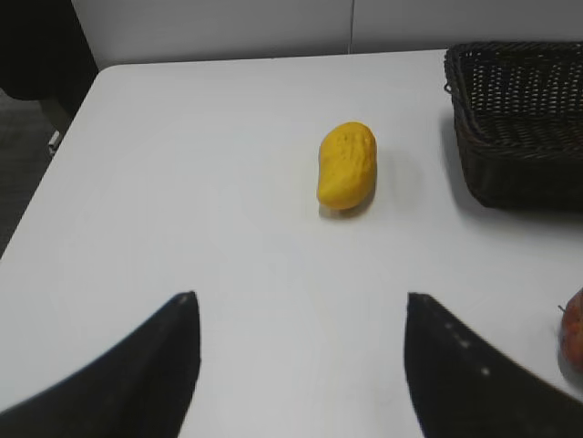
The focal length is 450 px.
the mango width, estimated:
58 mm
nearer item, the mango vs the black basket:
The mango
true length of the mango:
100 mm
